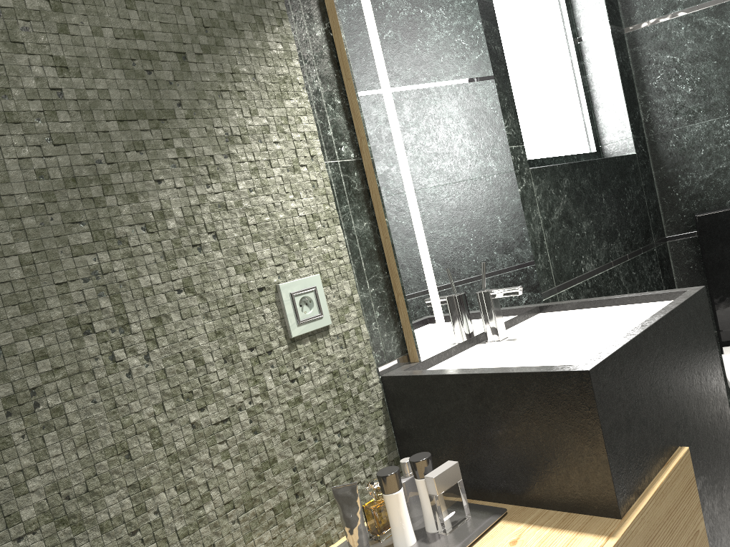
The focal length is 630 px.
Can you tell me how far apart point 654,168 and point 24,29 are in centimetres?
287

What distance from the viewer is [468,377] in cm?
146

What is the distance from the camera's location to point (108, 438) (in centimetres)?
122

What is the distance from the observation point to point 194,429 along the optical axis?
1.33 m

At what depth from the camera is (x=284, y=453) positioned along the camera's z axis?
145cm

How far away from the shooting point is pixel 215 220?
1415 mm

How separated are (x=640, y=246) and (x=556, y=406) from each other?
6.33 ft

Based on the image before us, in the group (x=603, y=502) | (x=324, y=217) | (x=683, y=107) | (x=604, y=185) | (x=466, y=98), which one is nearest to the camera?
(x=603, y=502)

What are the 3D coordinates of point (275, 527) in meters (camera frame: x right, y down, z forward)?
(-0.19, 0.55, 1.41)

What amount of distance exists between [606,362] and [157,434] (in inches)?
35.9

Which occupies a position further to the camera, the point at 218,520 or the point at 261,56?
the point at 261,56

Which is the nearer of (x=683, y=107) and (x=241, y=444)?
(x=241, y=444)

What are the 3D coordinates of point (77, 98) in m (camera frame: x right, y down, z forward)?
(-0.53, -0.33, 1.26)

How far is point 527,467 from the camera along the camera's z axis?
4.55 feet

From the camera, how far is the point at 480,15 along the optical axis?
213 centimetres

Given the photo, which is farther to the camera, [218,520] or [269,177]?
[269,177]

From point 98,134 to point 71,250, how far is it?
23 cm

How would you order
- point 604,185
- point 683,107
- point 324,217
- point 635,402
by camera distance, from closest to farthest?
point 635,402, point 324,217, point 604,185, point 683,107

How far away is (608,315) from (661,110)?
5.52ft

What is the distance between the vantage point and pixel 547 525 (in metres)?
1.30

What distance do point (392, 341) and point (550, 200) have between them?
41.1 inches

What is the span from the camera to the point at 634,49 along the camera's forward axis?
10.2 ft

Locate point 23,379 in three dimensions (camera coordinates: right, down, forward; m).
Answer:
(-0.56, 0.18, 1.14)
